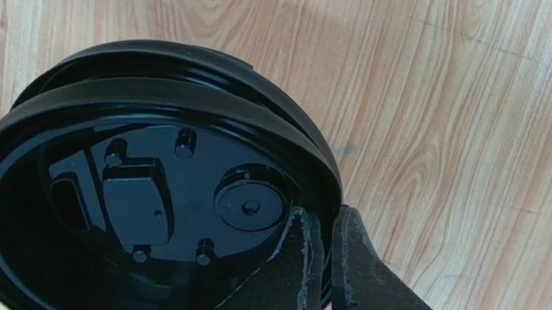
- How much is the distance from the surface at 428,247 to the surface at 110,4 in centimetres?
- About 14.5 cm
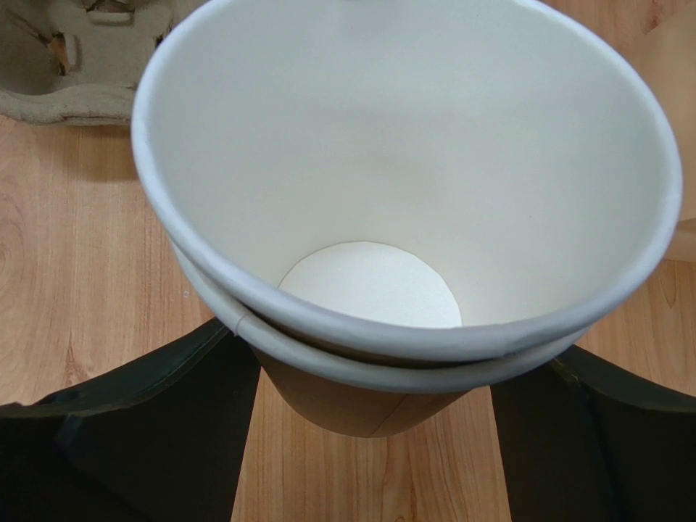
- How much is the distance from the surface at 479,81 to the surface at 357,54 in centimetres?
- About 2.9 cm
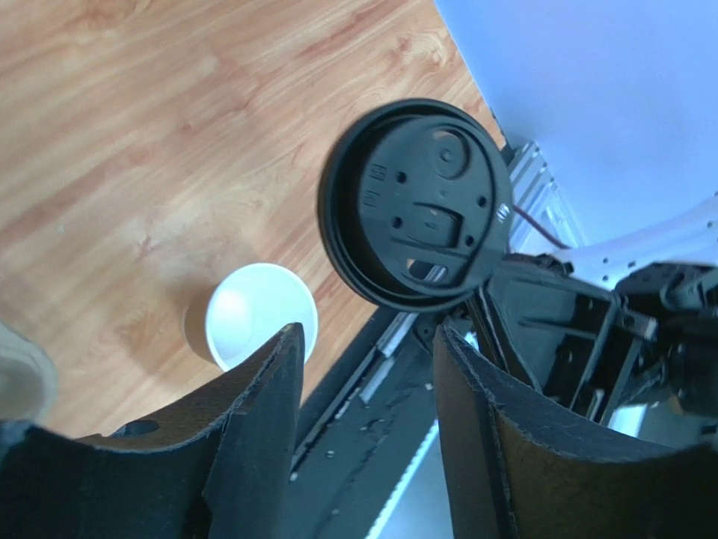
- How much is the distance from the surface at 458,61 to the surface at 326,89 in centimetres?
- About 24.5 cm
